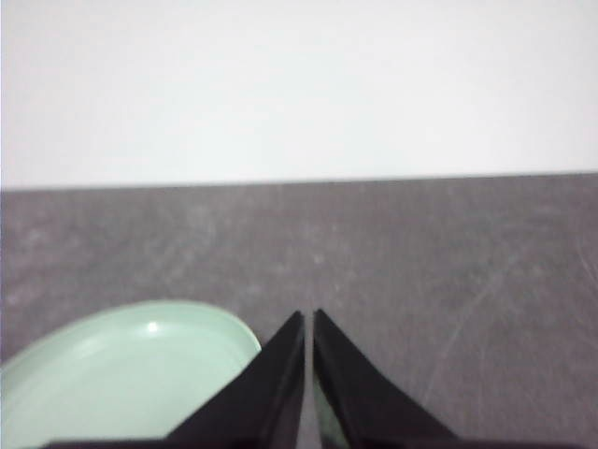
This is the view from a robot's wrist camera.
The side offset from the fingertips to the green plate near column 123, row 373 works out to 14 cm to the left.
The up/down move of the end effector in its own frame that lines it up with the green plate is 16 cm down.
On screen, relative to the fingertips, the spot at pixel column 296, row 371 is lower.
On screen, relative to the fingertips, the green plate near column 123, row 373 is lower.
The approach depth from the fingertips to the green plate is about 16 cm.
